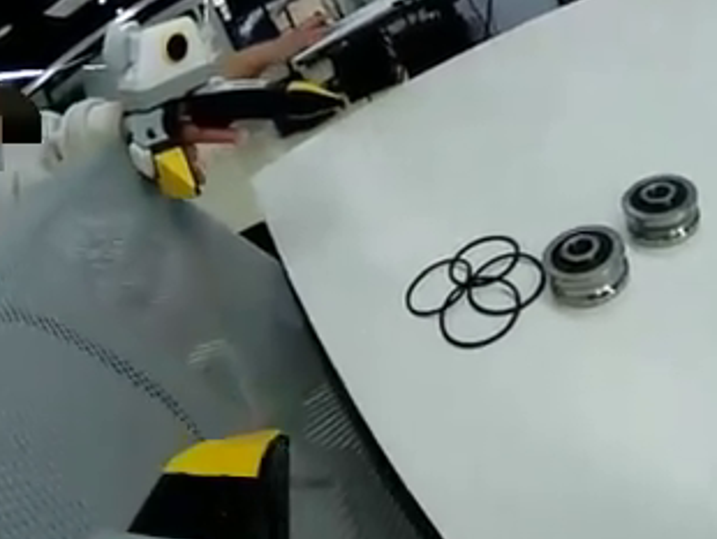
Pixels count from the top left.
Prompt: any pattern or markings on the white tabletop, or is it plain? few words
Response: plain white, no obvious pattern

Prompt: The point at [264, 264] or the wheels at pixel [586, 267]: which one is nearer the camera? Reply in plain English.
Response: The wheels at pixel [586, 267] is closest.

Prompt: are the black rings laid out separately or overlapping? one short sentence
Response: The black rings are overlapping each other.

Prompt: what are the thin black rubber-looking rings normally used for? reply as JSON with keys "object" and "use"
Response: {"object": "thin black rings, likely O-rings", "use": "sealing joints between parts to stop leaks"}

